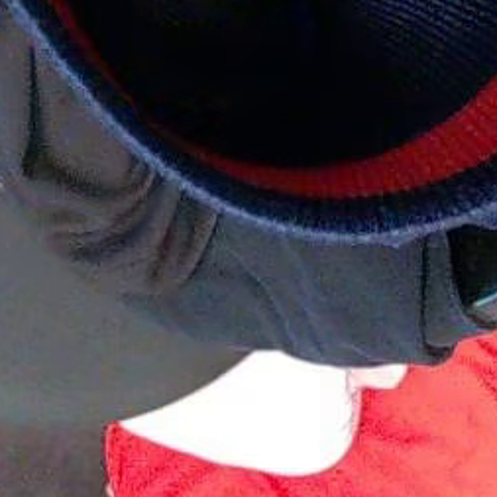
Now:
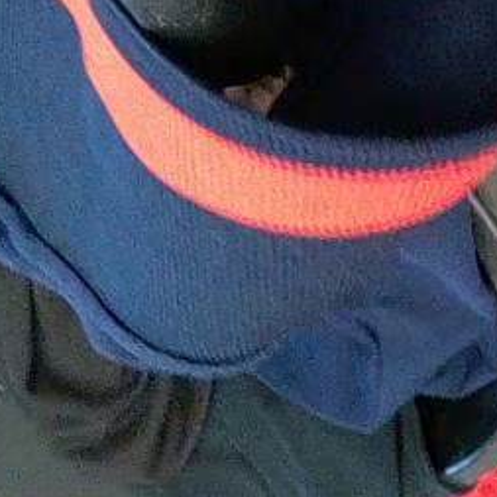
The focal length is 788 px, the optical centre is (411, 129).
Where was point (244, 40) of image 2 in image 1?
on the gripper
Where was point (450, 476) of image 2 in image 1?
[479, 309]
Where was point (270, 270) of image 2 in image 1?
moved
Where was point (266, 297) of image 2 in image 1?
moved
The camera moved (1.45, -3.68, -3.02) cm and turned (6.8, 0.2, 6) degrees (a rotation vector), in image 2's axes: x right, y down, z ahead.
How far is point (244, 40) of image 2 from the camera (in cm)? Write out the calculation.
In image 1: it moves with the camera, so can't triangulate
Estimated depth ≈ 8.3 cm
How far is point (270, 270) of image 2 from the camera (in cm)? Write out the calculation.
In image 1: it moved, so can't triangulate
Estimated depth ≈ 9.1 cm
